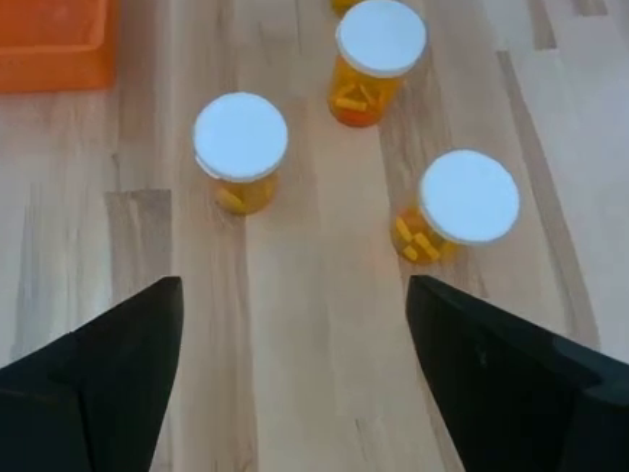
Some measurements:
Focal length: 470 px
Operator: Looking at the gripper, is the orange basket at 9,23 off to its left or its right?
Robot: left
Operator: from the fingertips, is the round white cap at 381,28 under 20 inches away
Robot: Yes
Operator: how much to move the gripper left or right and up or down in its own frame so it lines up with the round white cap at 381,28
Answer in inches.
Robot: right 2.1 and up 2.5
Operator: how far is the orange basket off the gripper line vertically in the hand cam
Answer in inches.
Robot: up 2.8
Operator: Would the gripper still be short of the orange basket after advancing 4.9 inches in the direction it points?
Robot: Yes
